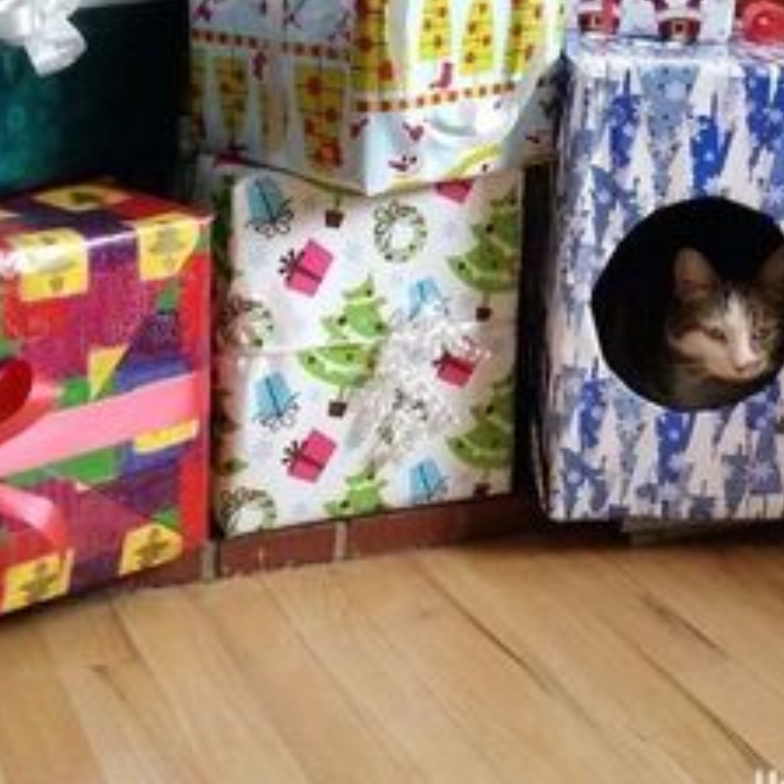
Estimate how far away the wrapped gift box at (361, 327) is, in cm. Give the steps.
Edge pixels: (244, 165), (244, 535)
Real span ≈ 27.4 cm
Apparent span = 535 - 165 = 370 px
Focal length ≈ 1520 px
Distance = focal length * real span / apparent span = 1520 * 27.4 / 370 = 112.6 cm
